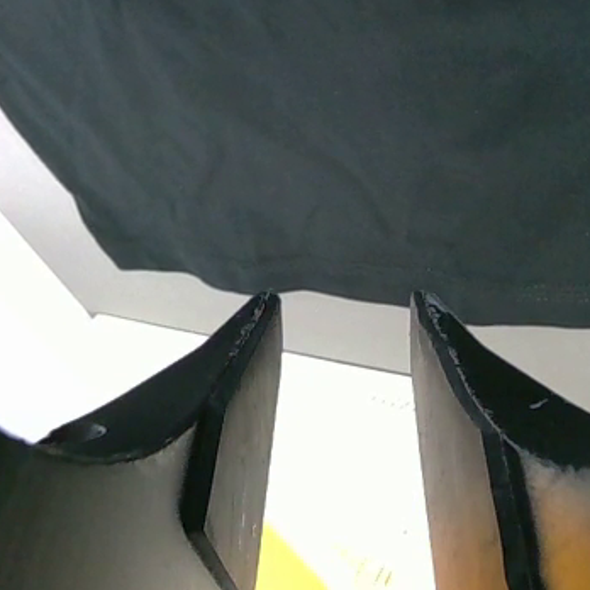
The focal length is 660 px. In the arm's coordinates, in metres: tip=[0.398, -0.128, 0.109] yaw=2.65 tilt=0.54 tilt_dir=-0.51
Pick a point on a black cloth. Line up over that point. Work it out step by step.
Black cloth: at (528, 70)
Where the gripper would land: (495, 99)
Error right in the image ≈ 0.008 m
Error up in the image ≈ 0.013 m
Image right, in the arm's axes = (cos(yaw), sin(yaw)) = (cos(2.65), sin(2.65)) = (-0.882, 0.472)
Image up, in the arm's axes = (-sin(yaw), cos(yaw)) = (-0.472, -0.882)
Move = error right * image right + error up * image up = 0.008 * (-0.882, 0.472) + 0.013 * (-0.472, -0.882) = (-0.013, -0.008) m
New position = tip + move = (0.398, -0.128) + (-0.013, -0.008) = (0.385, -0.136) m
Length of the move = sqrt((-0.013)^2 + (-0.008)^2) = 0.015 m
Lined up already (within 0.02 m)? 0.015 < 0.02, so yes
